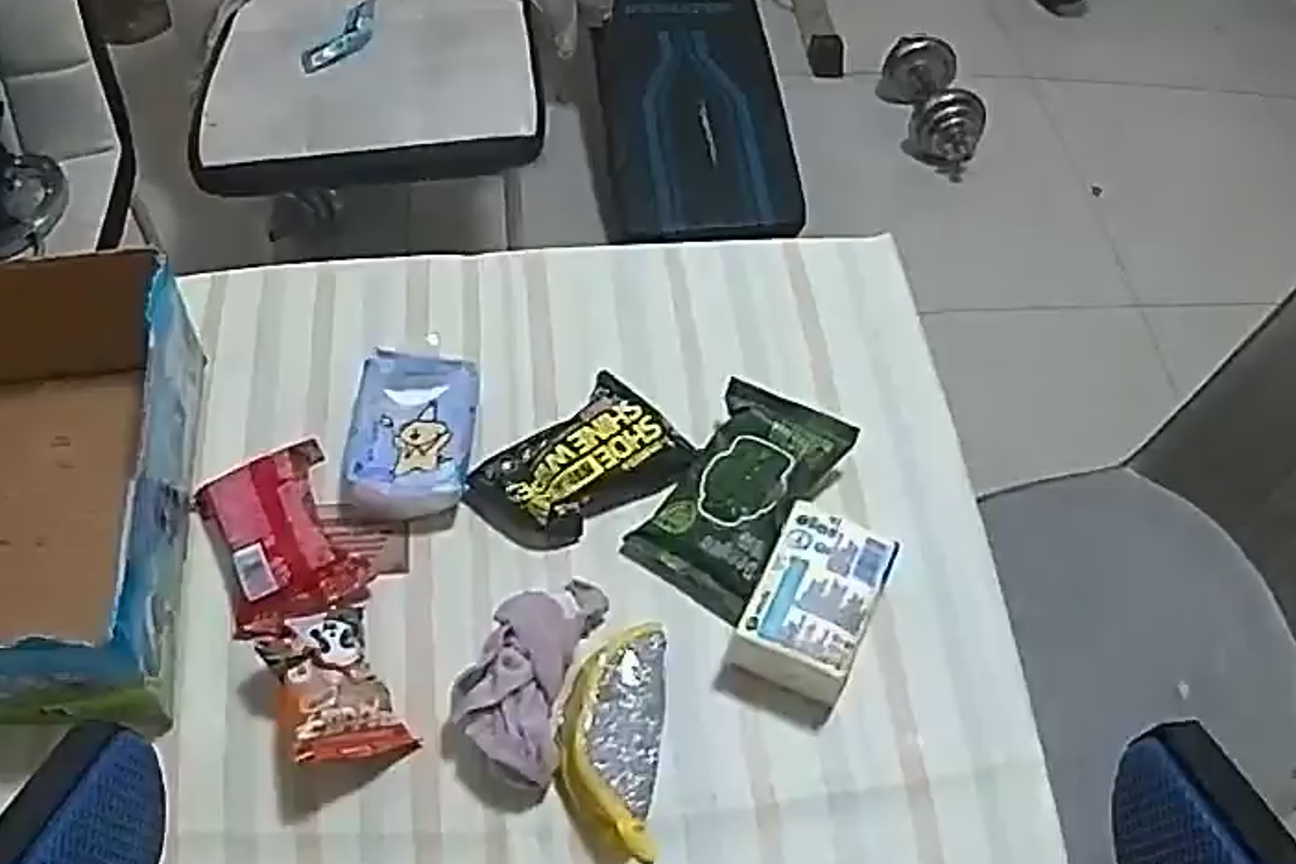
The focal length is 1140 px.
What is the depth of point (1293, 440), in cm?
90.9
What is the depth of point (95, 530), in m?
0.63
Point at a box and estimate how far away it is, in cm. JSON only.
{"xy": [805, 619], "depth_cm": 59.1}
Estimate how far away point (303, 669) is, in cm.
55.8
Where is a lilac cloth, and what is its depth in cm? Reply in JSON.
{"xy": [508, 695], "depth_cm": 55.6}
